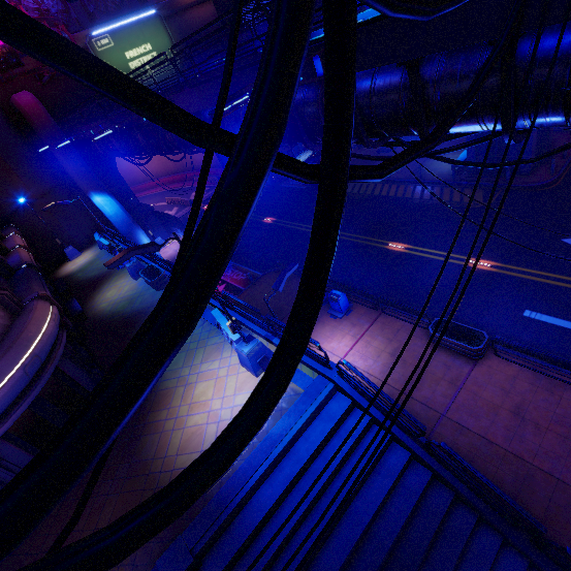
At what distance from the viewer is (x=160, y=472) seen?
1046 centimetres

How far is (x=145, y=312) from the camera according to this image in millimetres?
17928

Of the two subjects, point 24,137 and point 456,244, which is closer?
point 456,244

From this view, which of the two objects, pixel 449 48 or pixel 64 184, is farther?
pixel 64 184

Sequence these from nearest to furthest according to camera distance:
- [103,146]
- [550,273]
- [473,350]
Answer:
[473,350], [550,273], [103,146]

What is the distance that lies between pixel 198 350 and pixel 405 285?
1181 cm

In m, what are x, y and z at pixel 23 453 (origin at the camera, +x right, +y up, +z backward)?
(-8.49, -5.43, -10.90)

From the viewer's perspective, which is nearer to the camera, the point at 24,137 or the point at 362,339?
the point at 362,339

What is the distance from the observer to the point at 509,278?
16615 millimetres

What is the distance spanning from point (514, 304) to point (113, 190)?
111ft

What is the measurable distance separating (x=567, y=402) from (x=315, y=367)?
904 centimetres

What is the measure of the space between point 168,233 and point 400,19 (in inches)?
1398

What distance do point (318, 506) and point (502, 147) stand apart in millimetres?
24111

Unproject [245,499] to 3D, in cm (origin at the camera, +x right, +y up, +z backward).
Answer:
(-108, -575, -913)

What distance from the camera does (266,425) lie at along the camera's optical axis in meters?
10.3

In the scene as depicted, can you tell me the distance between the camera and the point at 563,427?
36.8 feet

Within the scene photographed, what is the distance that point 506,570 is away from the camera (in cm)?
868

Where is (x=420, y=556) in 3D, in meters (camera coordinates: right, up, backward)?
(3.43, -6.83, -8.61)

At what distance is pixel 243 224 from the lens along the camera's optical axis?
60.0 inches

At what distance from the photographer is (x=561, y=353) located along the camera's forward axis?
1314cm

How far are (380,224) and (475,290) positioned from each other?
912 centimetres

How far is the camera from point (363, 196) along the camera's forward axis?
92.1ft

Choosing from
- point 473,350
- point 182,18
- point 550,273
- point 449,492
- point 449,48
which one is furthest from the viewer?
point 182,18
